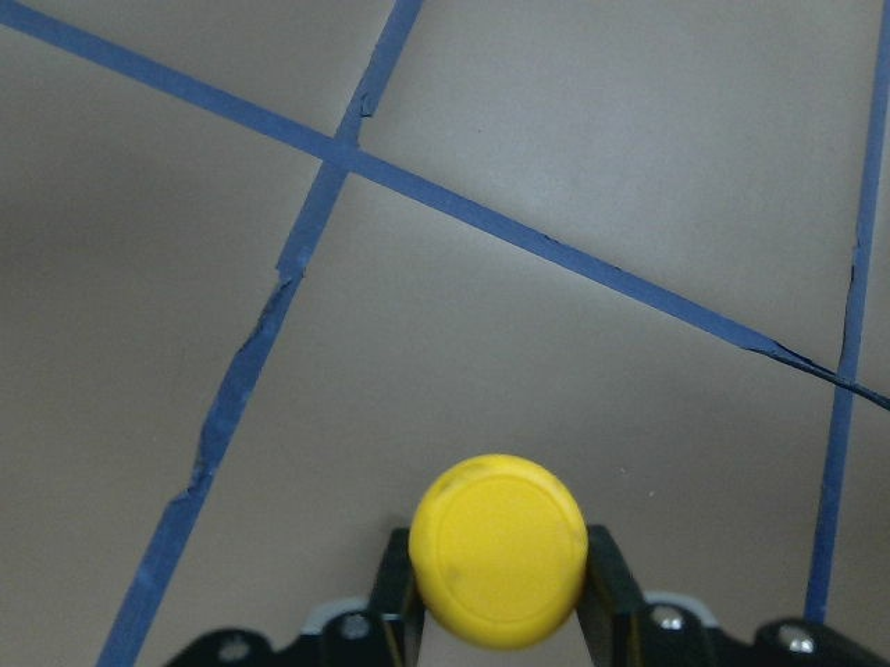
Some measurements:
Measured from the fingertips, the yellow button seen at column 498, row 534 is 2.4 cm away.
